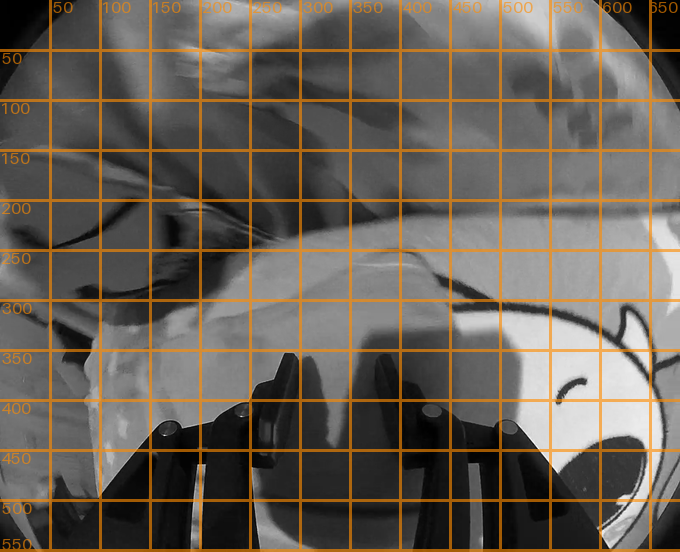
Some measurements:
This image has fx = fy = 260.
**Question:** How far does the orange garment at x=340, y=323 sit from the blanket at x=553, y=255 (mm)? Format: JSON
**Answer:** {"estimate_mm": 154}

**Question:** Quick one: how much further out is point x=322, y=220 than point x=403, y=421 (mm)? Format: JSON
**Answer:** {"estimate_mm": 200}

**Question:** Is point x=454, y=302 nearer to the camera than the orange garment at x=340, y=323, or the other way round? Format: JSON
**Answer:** {"estimate": "orange garment at x=340, y=323"}

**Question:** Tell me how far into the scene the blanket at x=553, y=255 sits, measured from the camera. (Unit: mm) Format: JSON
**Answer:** {"estimate_mm": 134}

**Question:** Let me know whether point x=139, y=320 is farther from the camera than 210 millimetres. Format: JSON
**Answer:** {"estimate": true}

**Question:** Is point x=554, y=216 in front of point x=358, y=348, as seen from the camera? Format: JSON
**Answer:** {"estimate": false}

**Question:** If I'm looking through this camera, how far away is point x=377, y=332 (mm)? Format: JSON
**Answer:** {"estimate_mm": 119}

